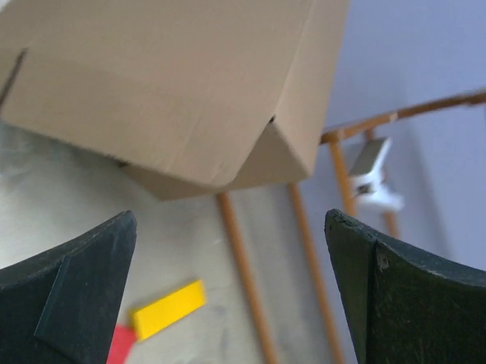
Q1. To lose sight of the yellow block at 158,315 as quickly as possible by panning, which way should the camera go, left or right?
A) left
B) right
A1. B

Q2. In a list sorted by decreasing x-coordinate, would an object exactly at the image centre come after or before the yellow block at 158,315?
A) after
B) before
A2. B

